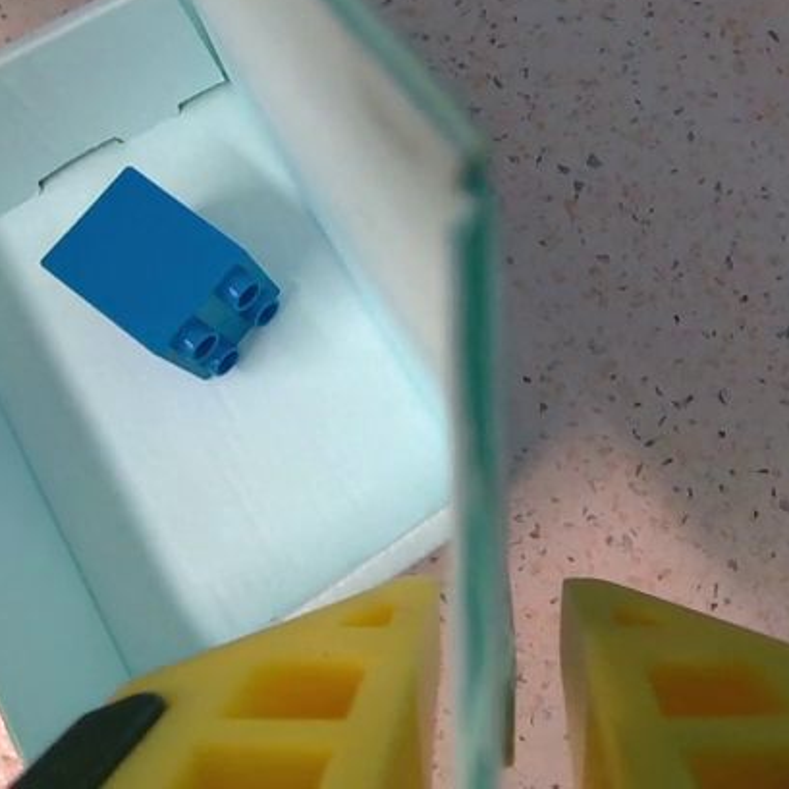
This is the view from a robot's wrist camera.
[request] If the gripper closed right now aiming at the small blue brick at pixel <141, 257>, on which side of the small blue brick at pixel <141, 257>, from the camera's view, would the gripper close, right or left?
A. right B. left
[reply] A
[request] Is the box at pixel <124, 510>'s pixel x-coordinate less than half the image width?
A. no B. yes
[reply] B
[request] Which side of the small blue brick at pixel <141, 257> is its far side from the gripper, left or right, as the camera sees it?
A. right B. left
[reply] B
